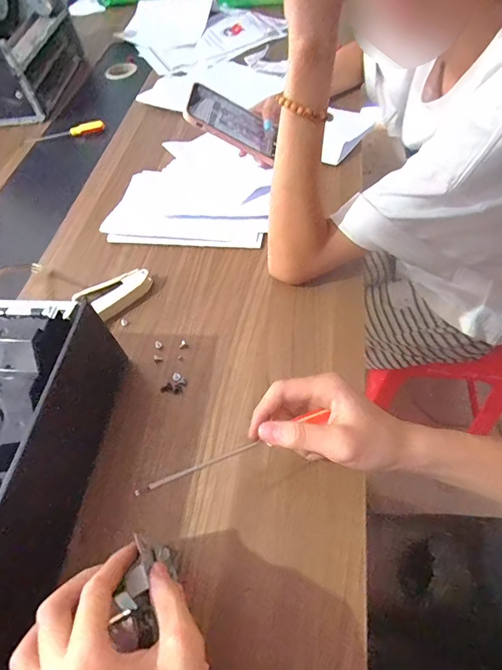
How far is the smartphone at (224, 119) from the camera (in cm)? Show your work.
Edges: (188, 99), (275, 147)
True size across the view: about 14.5 cm
Size in the image = sqrt((275 - 188)^2 + (147 - 99)^2) = 99 px
Focal length: about 400 px
Depth = focal length * true size / size in the image = 400 * 14.5 / 99 = 58.6 cm
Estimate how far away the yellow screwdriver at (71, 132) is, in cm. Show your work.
Edges: (30, 139), (105, 125)
True size across the view: about 13.9 cm
Size in the image = sqrt((105 - 30)^2 + (139 - 125)^2) = 76 px
Depth = focal length * true size / size in the image = 400 * 13.9 / 76 = 73.2 cm
